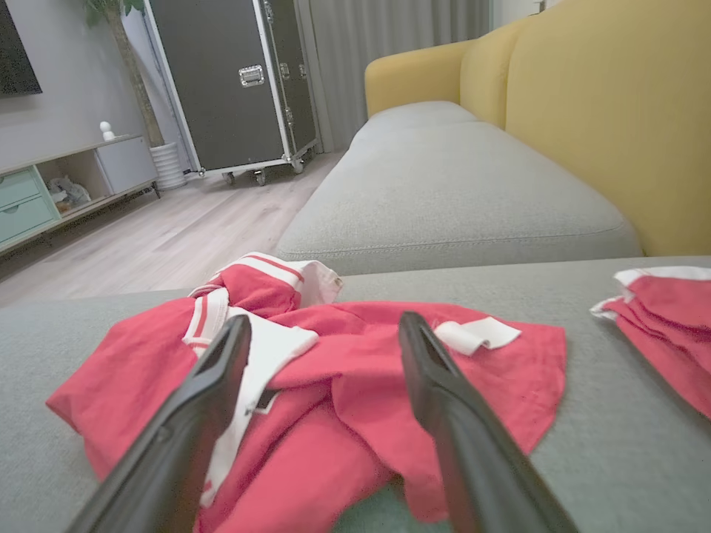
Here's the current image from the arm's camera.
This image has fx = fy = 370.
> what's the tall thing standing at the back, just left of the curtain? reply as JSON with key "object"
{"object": "black wheeled flight case with silver edges"}
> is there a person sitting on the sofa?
No, nobody is sitting on the sofa.
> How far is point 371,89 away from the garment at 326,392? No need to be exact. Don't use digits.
Two hundred sixty-eight centimetres.
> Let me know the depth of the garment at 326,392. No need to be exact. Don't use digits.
Nineteen centimetres.
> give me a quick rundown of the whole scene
The gripper is over a crumpled red garment with white trim on a grey sofa seat, with more red fabric at the right edge. The sofa has a yellow back and runs off towards a grey curtain. Behind it on the left are a wood-look floor, a black wheeled case, a potted plant and a low cabinet.
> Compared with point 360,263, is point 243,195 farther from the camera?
Yes.
